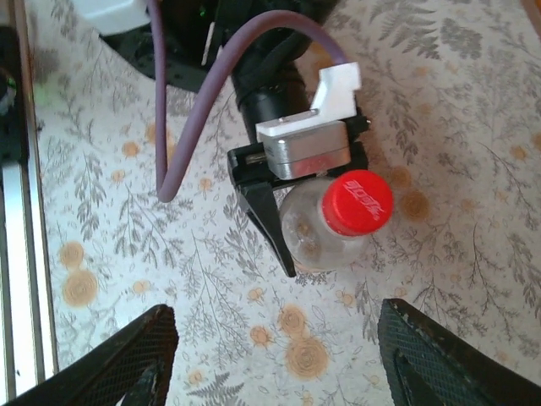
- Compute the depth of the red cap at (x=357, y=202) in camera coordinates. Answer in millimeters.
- 143 mm.
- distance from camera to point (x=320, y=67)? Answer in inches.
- 17.7 in.
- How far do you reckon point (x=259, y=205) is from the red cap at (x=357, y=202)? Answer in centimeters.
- 10.2 cm.
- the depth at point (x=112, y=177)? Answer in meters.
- 0.403 m.
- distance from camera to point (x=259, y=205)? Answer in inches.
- 9.2 in.
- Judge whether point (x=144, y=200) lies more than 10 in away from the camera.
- Yes.
